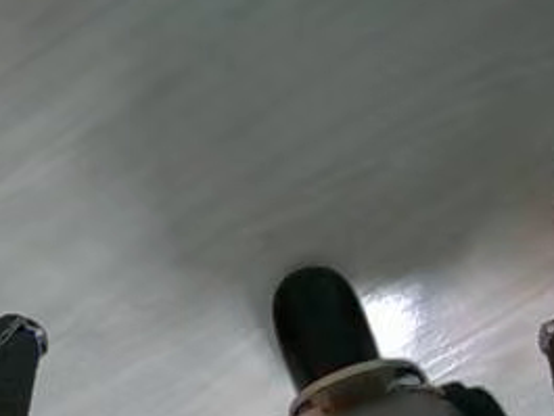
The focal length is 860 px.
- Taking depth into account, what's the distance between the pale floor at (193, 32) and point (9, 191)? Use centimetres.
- 17.1 centimetres
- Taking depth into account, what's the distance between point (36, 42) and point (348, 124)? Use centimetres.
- 22.4 centimetres
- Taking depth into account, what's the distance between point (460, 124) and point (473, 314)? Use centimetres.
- 13.6 centimetres
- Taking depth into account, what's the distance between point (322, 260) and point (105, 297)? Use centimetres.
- 16.1 centimetres
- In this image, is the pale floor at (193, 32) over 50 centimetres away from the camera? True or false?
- True
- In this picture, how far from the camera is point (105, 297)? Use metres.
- 0.621 metres
